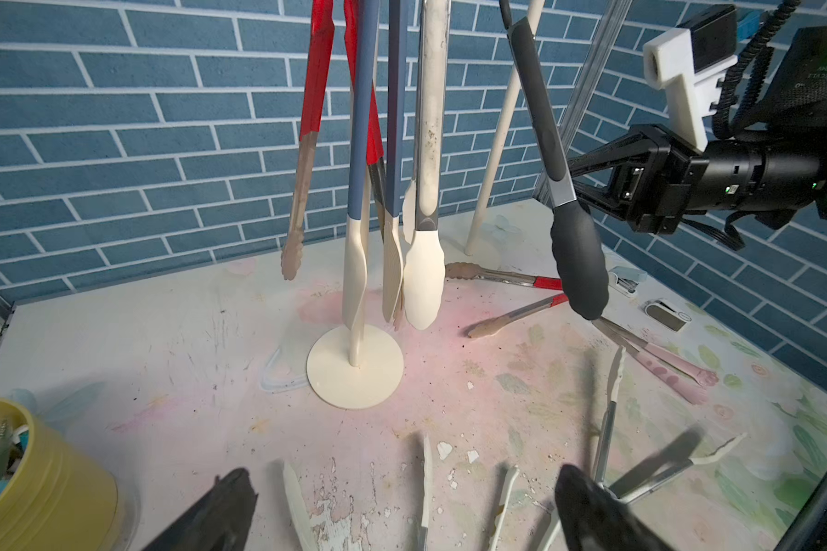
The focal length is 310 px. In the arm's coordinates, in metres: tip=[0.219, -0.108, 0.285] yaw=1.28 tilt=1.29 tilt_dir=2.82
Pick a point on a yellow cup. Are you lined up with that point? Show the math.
Yellow cup: at (59, 508)
Spot straight below the gripper: below the picture
Gap right in the picture: about -0.232 m
Gap up in the picture: about 0.029 m
Picture right, in the arm's axes = (cos(yaw), sin(yaw)) = (cos(1.28), sin(1.28)) = (0.287, 0.958)
Picture up, in the arm's axes = (-sin(yaw), cos(yaw)) = (-0.958, 0.287)
Move = gap right * picture right + gap up * picture up = -0.232 * (0.287, 0.958) + 0.029 * (-0.958, 0.287) = (-0.094, -0.214) m
Target = tip + move = (0.219, -0.108) + (-0.094, -0.214) = (0.125, -0.322) m
Distance to move = sqrt((-0.094)^2 + (-0.214)^2) = 0.234 m
Lined up (within 0.02 m)? 0.234 >= 0.02, so no
